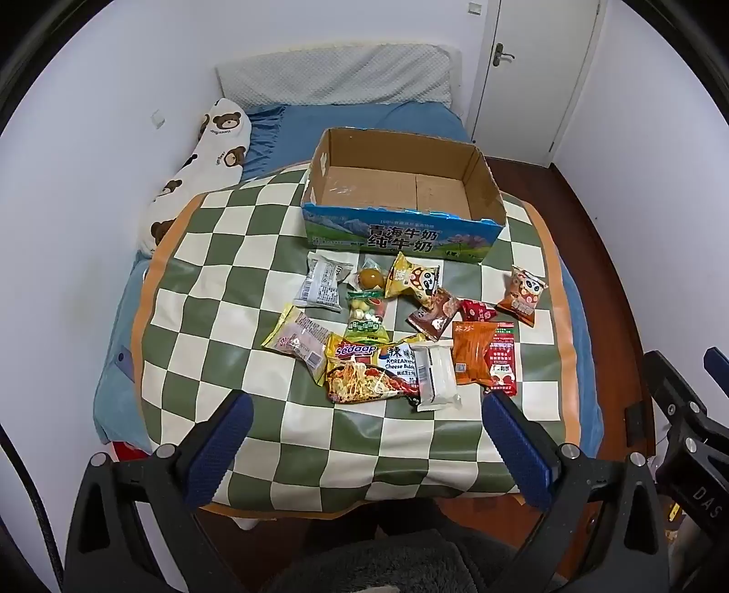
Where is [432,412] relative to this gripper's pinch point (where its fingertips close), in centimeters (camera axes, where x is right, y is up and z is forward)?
(10.3, -12.4, 26.6)

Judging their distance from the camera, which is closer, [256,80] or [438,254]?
[438,254]

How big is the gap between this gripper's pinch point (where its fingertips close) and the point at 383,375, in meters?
0.286

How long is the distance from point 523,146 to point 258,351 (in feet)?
8.439

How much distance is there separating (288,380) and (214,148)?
1.340 m

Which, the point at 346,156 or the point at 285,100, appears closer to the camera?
the point at 346,156

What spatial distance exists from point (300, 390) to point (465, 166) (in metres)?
0.644

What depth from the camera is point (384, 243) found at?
0.477 m

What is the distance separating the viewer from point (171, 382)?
0.384 meters

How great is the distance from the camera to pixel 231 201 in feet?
1.729

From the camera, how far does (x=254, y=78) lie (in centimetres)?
127.3

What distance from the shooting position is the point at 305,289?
0.454 metres

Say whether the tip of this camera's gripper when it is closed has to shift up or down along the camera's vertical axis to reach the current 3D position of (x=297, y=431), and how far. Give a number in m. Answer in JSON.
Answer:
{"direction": "down", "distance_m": 0.147}

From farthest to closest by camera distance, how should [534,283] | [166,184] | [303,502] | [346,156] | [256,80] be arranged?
[256,80] > [166,184] > [346,156] > [534,283] > [303,502]

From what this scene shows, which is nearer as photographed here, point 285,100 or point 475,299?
point 475,299

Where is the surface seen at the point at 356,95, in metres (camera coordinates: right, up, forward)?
(-0.048, 1.404, 1.462)

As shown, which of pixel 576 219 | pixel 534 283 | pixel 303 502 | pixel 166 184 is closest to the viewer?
pixel 303 502

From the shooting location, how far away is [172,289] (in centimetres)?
45.0

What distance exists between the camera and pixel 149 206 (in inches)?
33.93

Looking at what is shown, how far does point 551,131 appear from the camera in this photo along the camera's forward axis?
1.643 metres

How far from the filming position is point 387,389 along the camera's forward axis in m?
0.397

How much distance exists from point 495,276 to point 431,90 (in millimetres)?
1701

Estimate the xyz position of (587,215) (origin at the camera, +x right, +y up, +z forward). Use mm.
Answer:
(1812, 741, 1635)

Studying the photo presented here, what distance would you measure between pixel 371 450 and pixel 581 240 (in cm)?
212.1

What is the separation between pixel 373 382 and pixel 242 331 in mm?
228

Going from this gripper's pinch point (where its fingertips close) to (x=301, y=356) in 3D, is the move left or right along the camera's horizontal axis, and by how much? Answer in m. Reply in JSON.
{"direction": "left", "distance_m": 0.094}

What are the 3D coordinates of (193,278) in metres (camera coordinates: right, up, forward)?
(-0.323, 0.055, 0.459)
